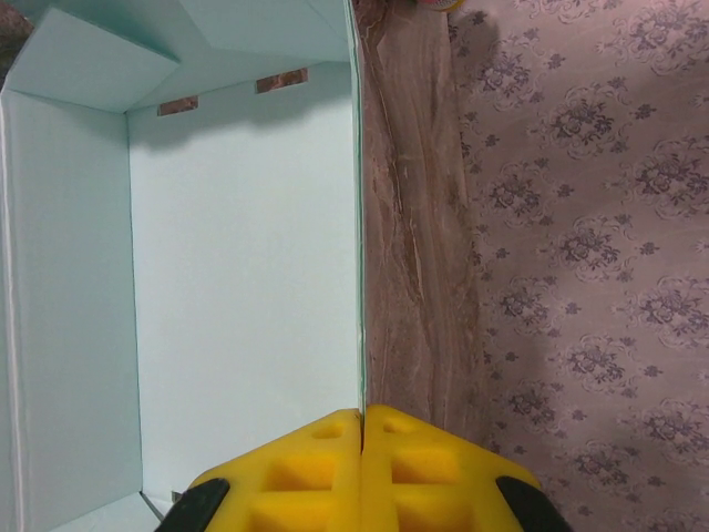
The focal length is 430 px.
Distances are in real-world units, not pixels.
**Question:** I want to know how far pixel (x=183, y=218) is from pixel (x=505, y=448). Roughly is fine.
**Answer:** 479 millimeters

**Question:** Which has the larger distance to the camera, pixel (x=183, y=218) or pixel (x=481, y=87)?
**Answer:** pixel (x=481, y=87)

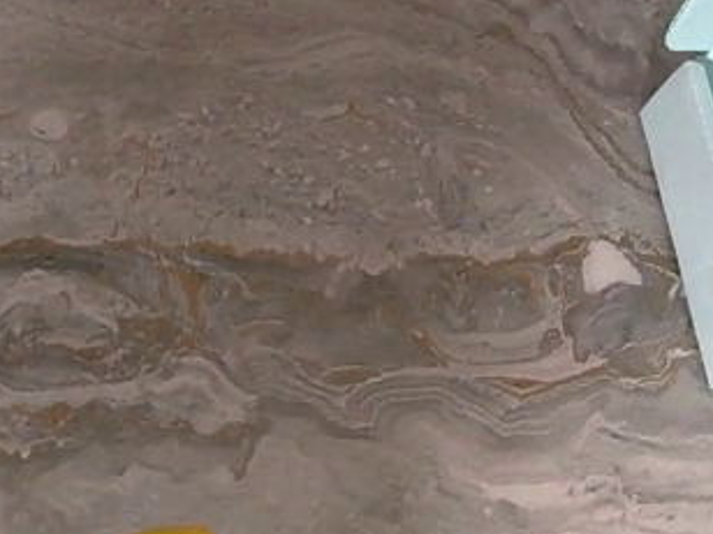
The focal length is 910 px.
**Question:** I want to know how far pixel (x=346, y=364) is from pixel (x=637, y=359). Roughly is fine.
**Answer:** 96 millimeters

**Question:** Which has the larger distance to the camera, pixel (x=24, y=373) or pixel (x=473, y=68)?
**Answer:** pixel (x=473, y=68)

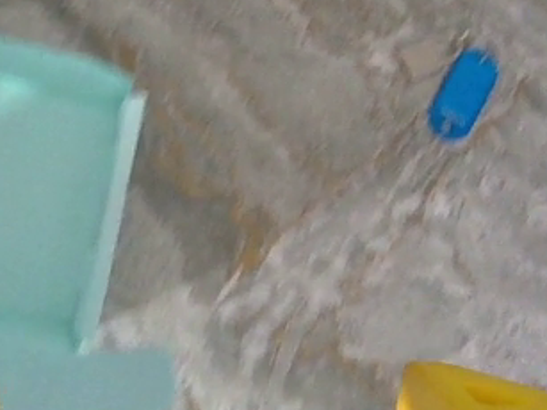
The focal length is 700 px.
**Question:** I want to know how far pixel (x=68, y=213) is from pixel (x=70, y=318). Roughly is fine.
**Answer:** 46 millimeters

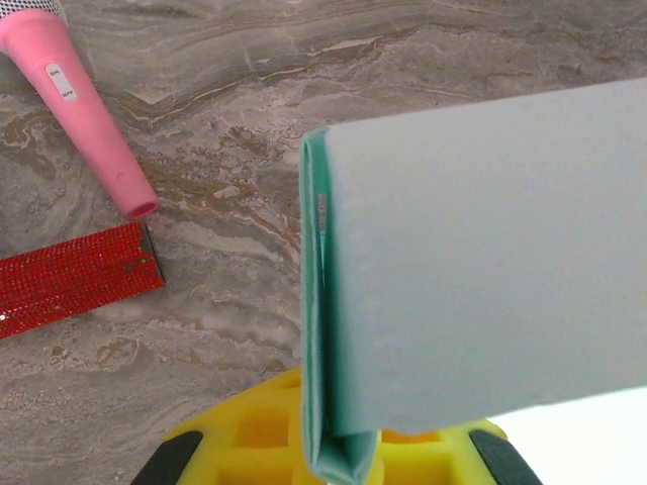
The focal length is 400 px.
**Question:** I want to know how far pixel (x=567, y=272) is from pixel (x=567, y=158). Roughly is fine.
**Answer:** 20 millimeters

